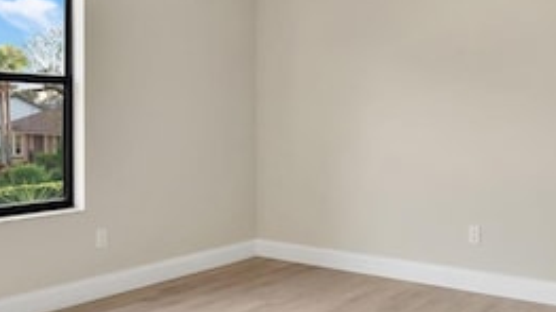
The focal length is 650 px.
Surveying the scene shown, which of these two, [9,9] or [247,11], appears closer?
[9,9]

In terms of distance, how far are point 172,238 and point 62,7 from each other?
1760 millimetres

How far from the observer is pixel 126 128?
426 centimetres

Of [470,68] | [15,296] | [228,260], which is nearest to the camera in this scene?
[15,296]

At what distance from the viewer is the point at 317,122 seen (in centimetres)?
503

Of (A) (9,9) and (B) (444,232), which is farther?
(B) (444,232)

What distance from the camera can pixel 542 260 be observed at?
13.4ft

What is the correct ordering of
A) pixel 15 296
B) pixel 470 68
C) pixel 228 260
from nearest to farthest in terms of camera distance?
1. pixel 15 296
2. pixel 470 68
3. pixel 228 260

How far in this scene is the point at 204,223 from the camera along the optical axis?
490 centimetres

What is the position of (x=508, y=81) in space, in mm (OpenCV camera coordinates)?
(1473, -480, 4148)

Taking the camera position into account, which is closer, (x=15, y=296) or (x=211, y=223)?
(x=15, y=296)

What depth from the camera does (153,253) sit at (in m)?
4.49

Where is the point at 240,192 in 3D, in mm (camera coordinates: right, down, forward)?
(-304, 287, 5233)

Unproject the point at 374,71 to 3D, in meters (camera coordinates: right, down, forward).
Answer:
(0.70, -0.63, 4.72)

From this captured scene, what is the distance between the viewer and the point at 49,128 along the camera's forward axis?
3.96m

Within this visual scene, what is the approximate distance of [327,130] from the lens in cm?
498

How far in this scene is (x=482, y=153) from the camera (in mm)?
4257

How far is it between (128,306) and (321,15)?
8.42 feet

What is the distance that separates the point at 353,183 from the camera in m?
4.85

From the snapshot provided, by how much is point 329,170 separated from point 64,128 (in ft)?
6.57

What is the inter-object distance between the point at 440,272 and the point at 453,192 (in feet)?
1.83

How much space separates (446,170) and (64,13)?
270cm

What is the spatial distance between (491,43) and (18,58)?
9.71 feet
